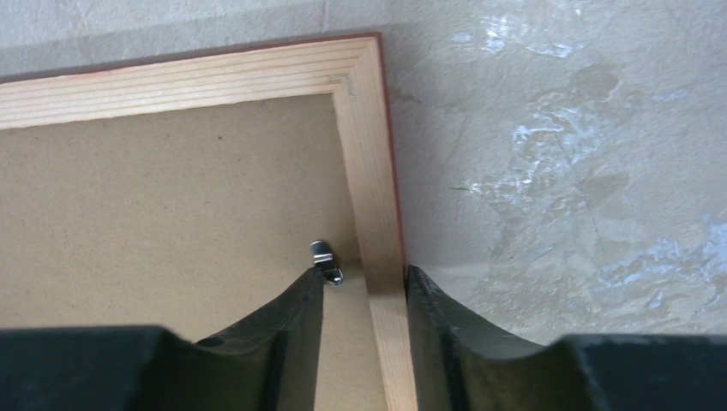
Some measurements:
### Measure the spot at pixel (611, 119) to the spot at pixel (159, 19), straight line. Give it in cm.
About 15 cm, straight-line.

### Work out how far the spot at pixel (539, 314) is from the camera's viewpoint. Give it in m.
Maybe 0.16 m.

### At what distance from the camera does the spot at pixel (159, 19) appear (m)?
0.12 m, roughly.

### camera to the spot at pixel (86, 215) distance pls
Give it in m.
0.16 m.

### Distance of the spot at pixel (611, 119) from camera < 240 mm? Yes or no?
Yes

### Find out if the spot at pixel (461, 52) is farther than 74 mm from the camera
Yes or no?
Yes

